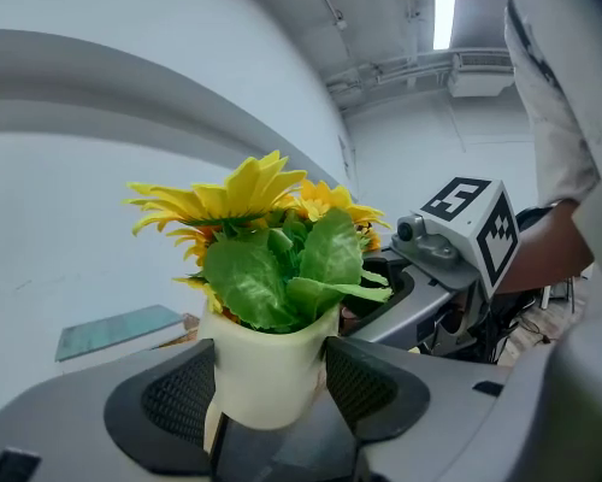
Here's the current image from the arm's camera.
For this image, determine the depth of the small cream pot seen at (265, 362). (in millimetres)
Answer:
around 72 millimetres
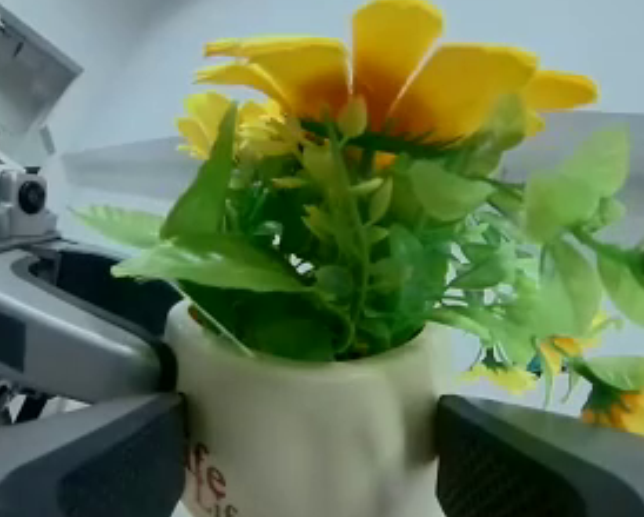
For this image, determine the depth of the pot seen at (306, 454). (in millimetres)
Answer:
around 80 millimetres
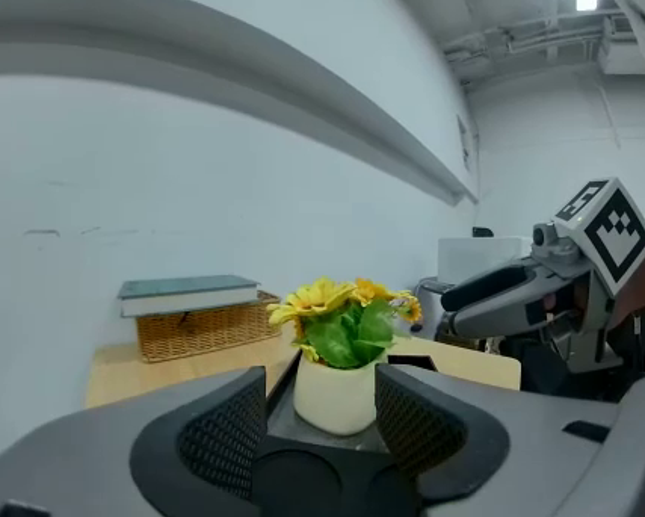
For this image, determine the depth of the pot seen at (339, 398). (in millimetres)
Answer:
around 212 millimetres
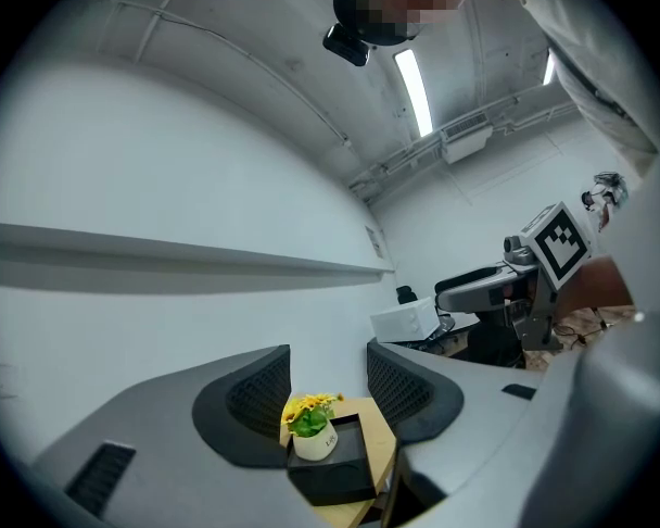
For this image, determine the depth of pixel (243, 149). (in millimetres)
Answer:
around 946 millimetres
